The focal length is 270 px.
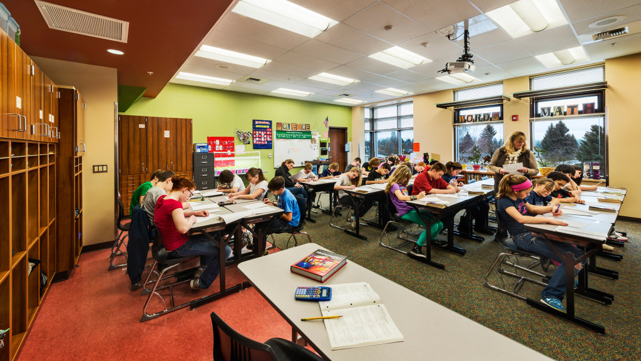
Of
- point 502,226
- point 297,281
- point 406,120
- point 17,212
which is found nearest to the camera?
point 297,281

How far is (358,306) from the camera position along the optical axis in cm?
114

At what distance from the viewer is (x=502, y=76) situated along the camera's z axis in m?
6.44

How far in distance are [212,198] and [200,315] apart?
6.20 ft

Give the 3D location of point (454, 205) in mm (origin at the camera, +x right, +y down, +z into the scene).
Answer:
(1621, 299, 3285)

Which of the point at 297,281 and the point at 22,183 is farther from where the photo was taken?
the point at 22,183

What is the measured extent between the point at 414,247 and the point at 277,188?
1.97m

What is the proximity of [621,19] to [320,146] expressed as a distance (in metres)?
7.37

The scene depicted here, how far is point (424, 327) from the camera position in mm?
1004

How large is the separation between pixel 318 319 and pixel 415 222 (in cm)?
277

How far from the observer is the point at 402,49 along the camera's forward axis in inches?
186

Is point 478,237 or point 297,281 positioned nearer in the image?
point 297,281

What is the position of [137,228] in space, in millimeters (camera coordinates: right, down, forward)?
(-1669, 437, 2480)

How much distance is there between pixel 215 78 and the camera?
20.3 ft

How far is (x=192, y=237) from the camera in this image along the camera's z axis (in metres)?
2.59

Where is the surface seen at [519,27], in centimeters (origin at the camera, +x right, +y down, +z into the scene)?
(290, -221, 395)

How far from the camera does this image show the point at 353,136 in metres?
10.6

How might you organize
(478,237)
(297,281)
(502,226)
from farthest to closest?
1. (478,237)
2. (502,226)
3. (297,281)

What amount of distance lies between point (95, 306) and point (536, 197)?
4822mm

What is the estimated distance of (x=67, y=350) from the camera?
1.95 meters

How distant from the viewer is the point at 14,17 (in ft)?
7.95

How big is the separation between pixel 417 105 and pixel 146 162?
7.52 m

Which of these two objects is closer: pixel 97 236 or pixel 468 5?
pixel 468 5
